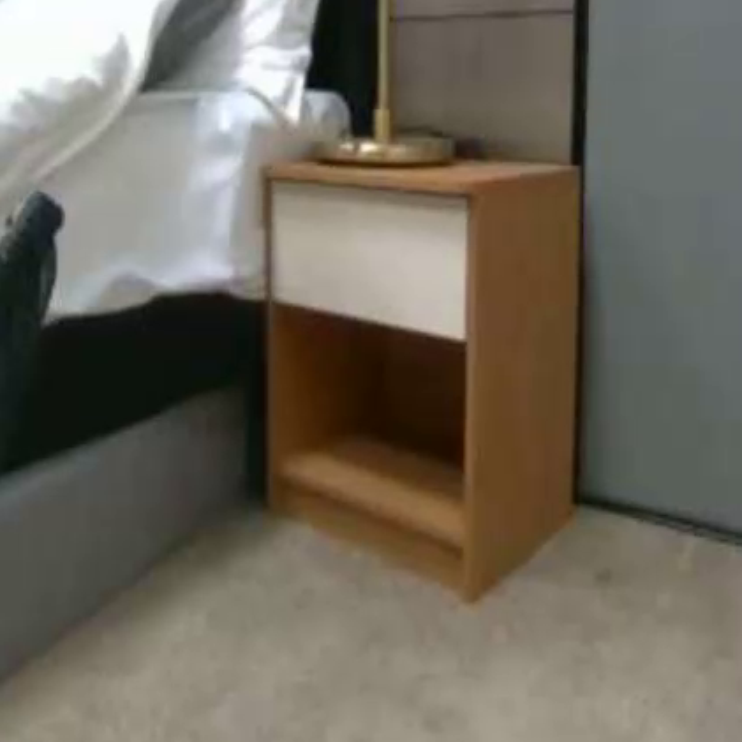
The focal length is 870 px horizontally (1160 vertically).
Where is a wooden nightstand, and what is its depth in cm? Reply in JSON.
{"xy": [423, 284], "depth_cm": 112.7}
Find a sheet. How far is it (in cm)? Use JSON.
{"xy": [164, 196], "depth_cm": 113.1}
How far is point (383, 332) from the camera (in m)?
1.542
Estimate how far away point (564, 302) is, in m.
1.282
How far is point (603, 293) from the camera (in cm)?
134.3
